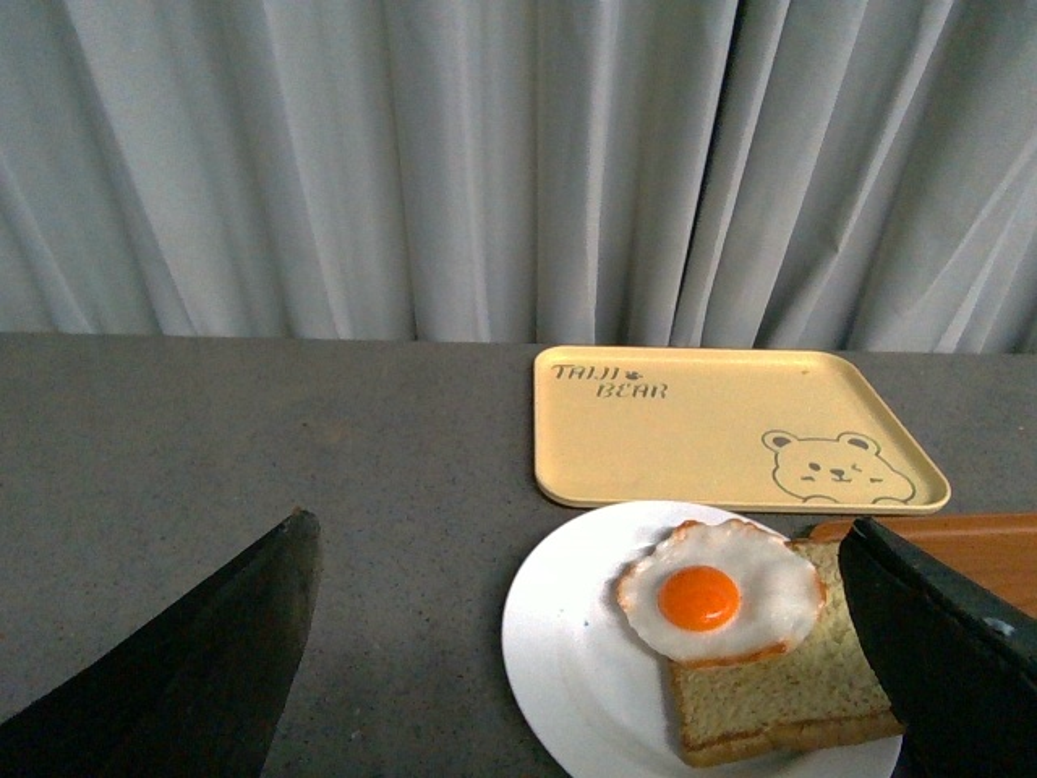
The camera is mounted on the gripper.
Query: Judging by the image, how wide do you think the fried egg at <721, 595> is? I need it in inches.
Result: 3.6 in
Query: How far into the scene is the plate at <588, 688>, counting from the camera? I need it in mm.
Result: 339 mm
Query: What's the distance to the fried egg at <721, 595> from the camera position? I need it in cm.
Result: 33.8 cm
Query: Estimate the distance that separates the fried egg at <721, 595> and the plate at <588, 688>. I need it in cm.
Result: 8.5 cm
